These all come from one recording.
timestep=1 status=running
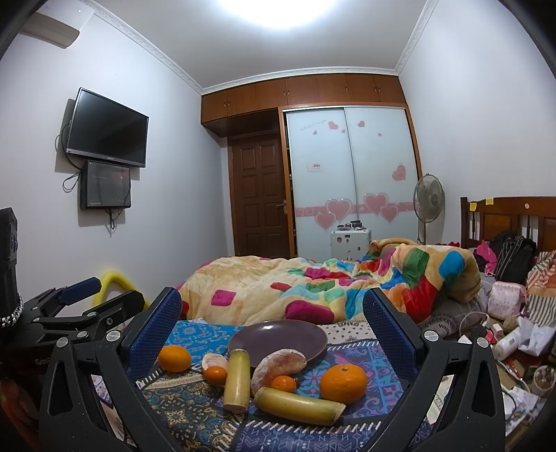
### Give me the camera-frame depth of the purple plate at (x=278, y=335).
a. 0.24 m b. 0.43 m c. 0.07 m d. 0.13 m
b

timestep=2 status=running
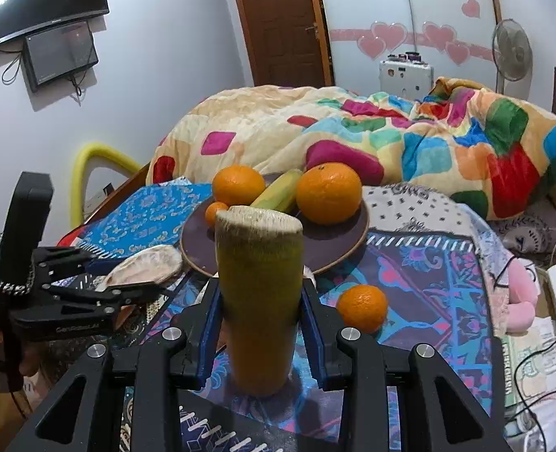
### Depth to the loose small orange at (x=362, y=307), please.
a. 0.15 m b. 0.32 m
a

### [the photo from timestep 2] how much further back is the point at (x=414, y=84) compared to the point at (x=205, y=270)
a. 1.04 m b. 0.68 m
a

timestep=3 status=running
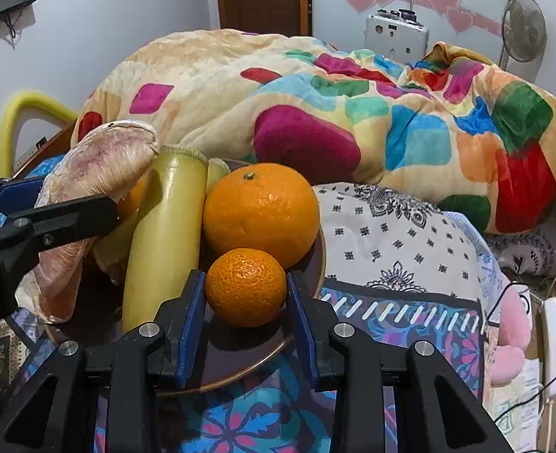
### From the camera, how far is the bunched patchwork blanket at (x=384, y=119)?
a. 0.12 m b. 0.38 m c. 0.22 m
b

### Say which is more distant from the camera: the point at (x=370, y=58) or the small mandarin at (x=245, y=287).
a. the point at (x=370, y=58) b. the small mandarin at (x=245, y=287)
a

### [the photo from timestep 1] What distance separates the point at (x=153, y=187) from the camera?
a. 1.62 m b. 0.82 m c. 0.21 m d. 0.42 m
a

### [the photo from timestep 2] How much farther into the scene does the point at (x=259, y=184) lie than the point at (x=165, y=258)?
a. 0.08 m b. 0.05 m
b

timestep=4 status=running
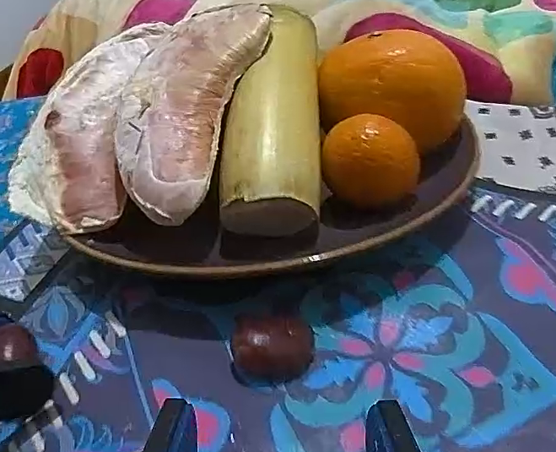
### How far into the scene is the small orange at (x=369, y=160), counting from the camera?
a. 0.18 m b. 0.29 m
a

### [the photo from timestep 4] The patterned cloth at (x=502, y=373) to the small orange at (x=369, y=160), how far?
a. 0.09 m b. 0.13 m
a

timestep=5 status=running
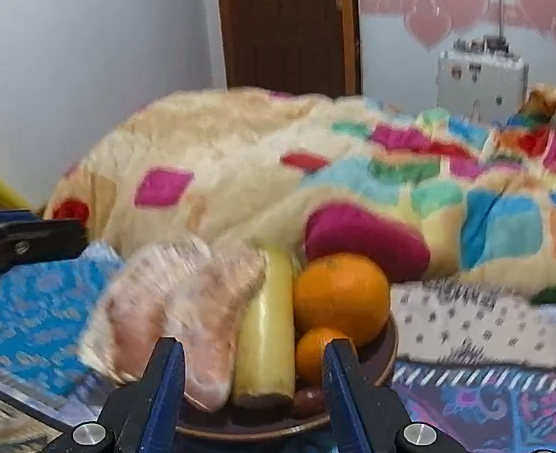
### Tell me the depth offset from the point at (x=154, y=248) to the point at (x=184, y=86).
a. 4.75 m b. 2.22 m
b

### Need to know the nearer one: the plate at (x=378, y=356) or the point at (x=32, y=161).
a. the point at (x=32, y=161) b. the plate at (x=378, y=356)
b

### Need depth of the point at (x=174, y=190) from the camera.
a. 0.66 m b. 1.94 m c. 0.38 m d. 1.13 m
a

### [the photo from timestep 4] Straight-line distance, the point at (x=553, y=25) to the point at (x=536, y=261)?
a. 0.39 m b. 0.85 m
a

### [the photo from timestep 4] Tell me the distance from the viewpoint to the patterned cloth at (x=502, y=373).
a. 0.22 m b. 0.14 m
b

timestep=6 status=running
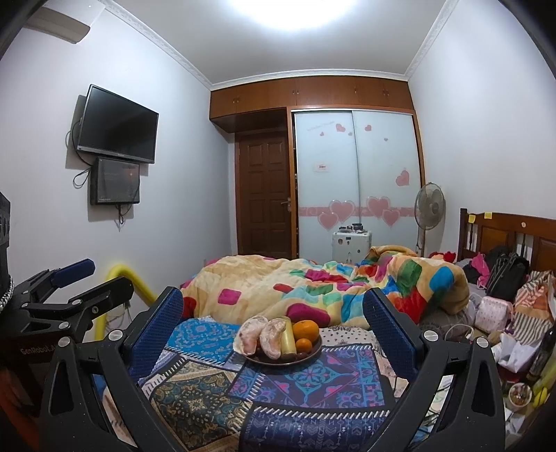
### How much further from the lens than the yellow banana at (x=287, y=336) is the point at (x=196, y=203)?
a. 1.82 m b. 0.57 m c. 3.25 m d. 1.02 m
a

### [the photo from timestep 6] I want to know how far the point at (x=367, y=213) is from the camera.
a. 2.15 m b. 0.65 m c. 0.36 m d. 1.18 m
a

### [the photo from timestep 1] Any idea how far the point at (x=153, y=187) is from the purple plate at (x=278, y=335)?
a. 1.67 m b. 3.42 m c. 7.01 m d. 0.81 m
a

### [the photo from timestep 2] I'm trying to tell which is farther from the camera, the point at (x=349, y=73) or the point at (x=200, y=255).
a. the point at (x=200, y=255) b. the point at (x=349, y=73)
b

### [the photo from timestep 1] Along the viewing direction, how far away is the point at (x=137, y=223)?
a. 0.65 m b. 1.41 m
b

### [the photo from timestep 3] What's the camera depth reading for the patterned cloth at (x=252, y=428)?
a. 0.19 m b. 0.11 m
b

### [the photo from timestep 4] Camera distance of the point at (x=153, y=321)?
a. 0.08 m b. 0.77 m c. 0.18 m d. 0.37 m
c

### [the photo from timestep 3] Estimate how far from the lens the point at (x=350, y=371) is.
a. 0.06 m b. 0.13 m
a

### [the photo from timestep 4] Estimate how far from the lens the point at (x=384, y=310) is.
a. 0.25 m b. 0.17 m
b

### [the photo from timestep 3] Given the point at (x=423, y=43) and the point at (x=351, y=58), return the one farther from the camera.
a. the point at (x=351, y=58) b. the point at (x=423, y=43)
b

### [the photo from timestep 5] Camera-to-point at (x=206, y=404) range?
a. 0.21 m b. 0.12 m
a

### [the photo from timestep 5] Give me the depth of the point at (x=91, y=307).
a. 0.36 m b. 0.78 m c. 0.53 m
a

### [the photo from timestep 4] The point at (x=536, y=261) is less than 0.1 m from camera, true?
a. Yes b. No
b

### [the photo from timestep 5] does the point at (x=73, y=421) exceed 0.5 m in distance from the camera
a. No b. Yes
a

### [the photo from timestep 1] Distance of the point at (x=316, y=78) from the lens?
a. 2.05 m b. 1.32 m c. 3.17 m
a

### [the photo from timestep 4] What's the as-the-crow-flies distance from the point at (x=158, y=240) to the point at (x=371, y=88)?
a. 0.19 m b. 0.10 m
b

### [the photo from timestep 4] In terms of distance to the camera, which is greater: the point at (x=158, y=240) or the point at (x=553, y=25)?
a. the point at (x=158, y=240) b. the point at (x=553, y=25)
b

